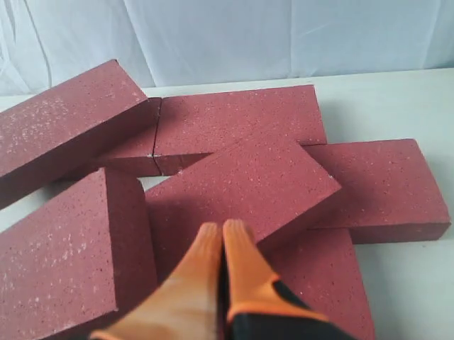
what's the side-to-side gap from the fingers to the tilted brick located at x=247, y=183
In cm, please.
right: 3
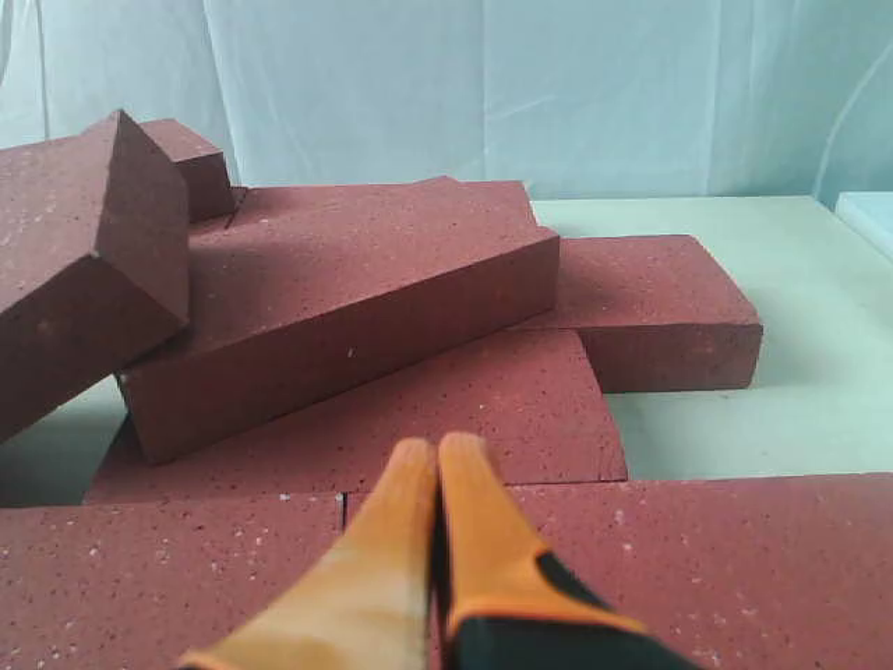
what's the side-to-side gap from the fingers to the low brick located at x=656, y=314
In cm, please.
right: 13
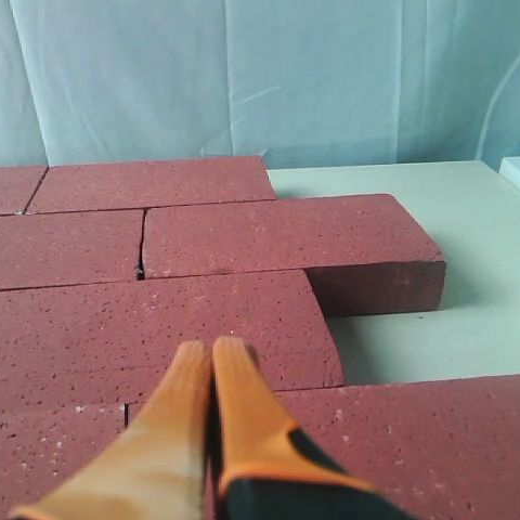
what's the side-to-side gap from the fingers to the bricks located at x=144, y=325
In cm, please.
left: 4
